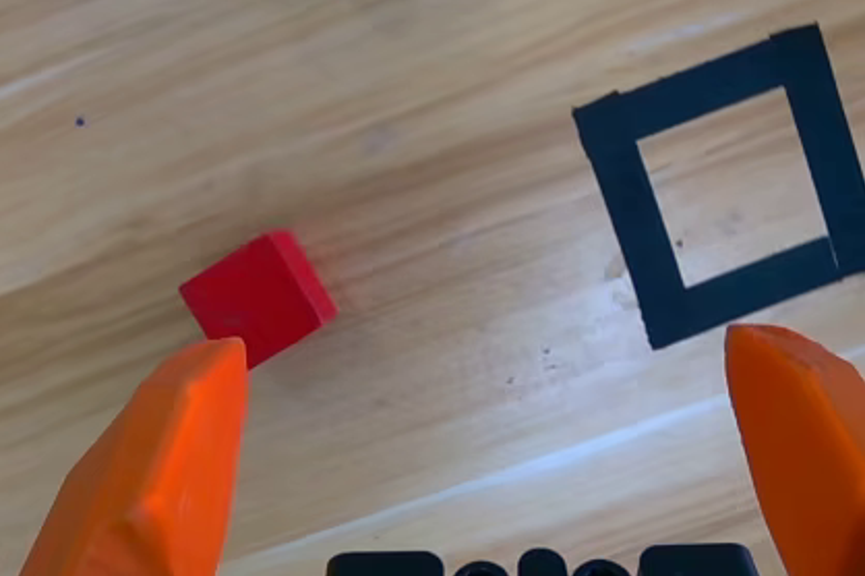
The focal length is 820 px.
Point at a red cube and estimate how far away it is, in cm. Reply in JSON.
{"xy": [255, 293], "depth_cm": 29.4}
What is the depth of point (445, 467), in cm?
34.2
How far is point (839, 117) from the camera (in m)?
0.32
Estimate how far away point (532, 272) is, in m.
0.33
